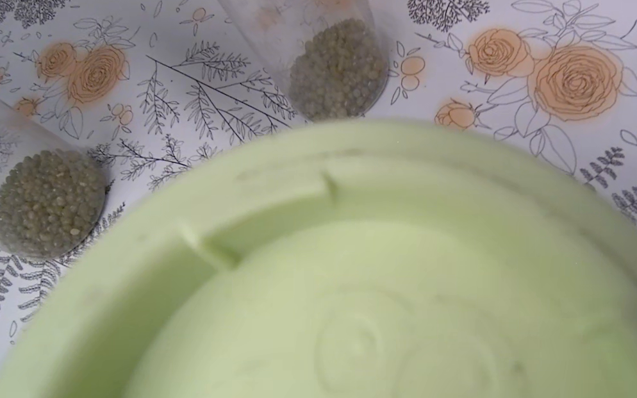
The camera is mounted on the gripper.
- In this picture, how far from the camera is point (97,38) (inches)?
- approximately 13.1 inches
- In this picture, how far from the camera is point (88,221) (inches)?
- approximately 10.1 inches
- In this picture, how far from the camera is point (3,141) (inches)?
- approximately 8.8 inches
- In this picture, how far from the camera is point (107,31) (inches)?
- approximately 13.1 inches
- In this picture, how far from the camera is point (463,22) (inches)?
- approximately 9.1 inches
- In this picture, how far from the camera is point (31,266) (inches)?
- approximately 10.5 inches
- Length of the straight line joining point (107,31) and point (3,141) (inches)?
- approximately 5.3 inches
